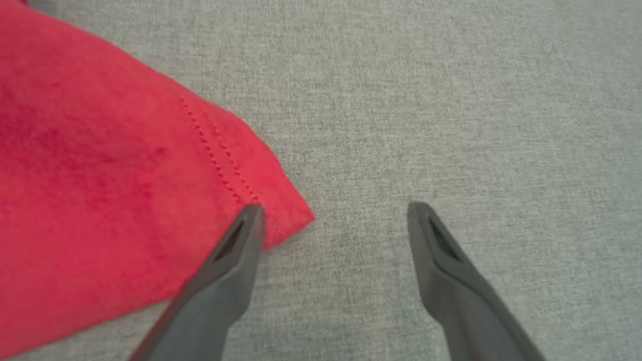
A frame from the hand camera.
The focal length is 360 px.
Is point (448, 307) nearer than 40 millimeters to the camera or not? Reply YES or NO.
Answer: NO
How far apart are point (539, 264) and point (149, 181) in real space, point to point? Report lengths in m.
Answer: 0.142 meters
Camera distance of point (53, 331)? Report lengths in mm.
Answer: 96 millimeters
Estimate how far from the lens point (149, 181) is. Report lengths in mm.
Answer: 106 millimeters
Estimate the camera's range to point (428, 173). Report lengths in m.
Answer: 0.139 meters
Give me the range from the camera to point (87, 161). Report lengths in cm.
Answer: 10.3 centimeters
